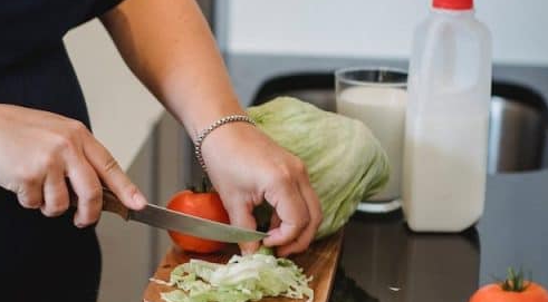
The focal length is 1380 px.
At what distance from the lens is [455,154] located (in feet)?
5.12

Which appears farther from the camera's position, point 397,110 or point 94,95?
point 94,95

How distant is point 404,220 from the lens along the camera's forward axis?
1.66 metres

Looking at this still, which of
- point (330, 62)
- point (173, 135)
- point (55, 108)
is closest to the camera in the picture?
point (55, 108)

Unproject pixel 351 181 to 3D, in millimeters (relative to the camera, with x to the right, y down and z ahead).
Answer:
(85, 33, 1527)

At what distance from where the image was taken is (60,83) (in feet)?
4.77

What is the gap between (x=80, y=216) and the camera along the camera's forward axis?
1.23 meters

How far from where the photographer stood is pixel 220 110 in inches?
59.1

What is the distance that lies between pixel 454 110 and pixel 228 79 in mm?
261

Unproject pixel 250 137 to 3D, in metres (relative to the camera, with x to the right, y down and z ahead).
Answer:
(-0.02, -0.01, 1.46)

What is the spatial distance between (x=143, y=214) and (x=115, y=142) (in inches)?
84.3

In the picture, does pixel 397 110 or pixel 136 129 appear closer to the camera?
pixel 397 110

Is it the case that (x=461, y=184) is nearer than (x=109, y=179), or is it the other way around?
(x=109, y=179)

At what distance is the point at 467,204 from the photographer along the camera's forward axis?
159 centimetres

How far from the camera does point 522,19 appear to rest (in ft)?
8.53

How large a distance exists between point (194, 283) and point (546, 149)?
1104 mm

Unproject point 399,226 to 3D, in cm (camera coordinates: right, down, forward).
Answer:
(15, 9, 164)

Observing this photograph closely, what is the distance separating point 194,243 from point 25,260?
0.17 meters

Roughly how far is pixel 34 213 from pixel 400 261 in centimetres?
40

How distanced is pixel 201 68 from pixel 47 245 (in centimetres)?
28

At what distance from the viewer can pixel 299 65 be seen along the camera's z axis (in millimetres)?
2535

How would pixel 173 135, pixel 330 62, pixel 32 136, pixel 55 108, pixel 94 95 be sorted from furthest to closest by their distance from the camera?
pixel 94 95
pixel 330 62
pixel 173 135
pixel 55 108
pixel 32 136

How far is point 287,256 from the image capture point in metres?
1.42
